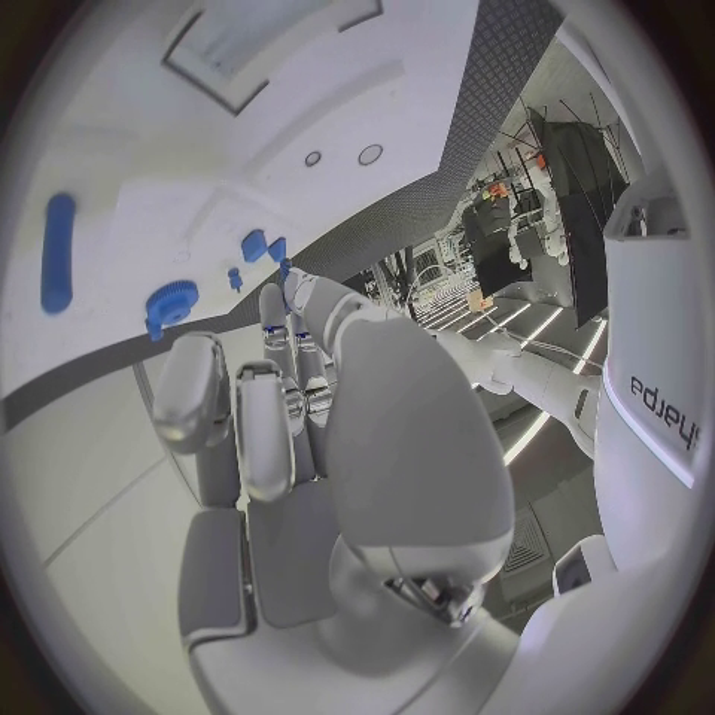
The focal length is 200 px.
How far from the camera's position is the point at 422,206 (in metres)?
0.304

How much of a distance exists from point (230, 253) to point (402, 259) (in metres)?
0.659

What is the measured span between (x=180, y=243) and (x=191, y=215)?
1.14 inches

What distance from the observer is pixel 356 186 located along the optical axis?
17.4 cm

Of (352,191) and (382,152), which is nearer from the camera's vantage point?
(382,152)

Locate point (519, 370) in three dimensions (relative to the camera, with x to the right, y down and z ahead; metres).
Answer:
(0.381, 0.024, 0.361)

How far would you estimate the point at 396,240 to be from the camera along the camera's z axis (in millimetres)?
460

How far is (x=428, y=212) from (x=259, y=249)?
33.7cm

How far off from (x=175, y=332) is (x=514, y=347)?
2.233 ft

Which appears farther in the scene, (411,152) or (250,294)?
(250,294)

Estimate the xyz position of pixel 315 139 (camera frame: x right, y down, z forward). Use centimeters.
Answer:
(-2.3, -11.2, 9.8)

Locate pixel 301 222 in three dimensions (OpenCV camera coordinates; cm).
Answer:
(-5.3, -11.6, 19.4)

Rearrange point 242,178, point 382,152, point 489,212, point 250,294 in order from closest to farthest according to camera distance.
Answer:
point 242,178, point 382,152, point 250,294, point 489,212

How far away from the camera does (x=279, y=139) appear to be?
8.7cm

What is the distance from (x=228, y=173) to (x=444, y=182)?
288 millimetres

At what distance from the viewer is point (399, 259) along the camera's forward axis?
2.357 feet

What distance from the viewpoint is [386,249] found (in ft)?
1.648

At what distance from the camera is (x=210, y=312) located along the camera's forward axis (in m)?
0.285

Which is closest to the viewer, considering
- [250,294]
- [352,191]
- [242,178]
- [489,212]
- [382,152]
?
[242,178]

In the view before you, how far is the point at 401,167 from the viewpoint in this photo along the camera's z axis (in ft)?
0.551

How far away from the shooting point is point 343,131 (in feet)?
0.330

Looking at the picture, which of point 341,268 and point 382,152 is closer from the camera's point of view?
point 382,152

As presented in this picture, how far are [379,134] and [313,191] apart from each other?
2.68 inches
